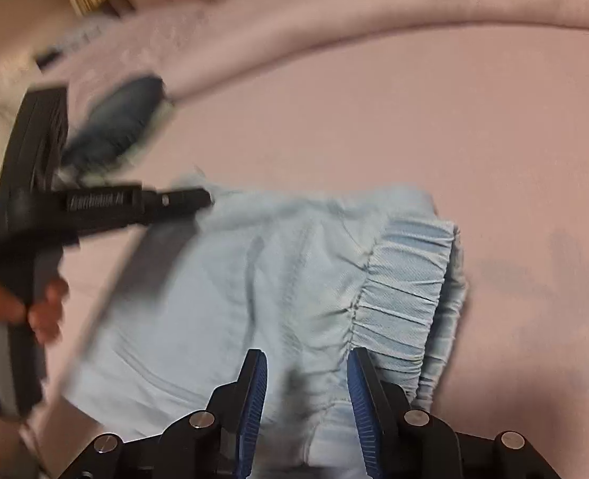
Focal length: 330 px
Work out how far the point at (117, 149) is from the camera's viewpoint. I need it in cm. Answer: 47.8 cm from the camera.
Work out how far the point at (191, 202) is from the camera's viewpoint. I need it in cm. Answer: 22.5 cm from the camera.
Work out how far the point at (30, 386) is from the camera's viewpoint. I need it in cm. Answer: 13.0 cm from the camera.
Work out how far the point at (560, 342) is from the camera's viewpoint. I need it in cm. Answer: 8.8 cm from the camera.
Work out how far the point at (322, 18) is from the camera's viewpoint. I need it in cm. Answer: 40.4 cm from the camera.
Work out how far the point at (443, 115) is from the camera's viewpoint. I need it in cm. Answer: 21.0 cm from the camera.
